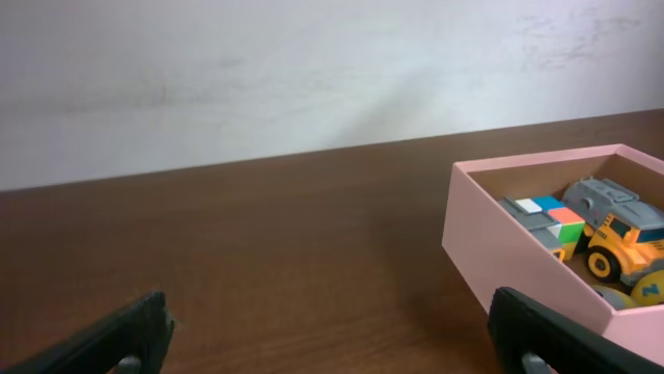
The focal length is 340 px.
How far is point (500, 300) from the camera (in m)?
0.090
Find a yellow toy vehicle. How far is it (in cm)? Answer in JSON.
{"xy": [620, 239], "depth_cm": 30.1}
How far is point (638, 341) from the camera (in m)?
0.193
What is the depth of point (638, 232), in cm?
28.9
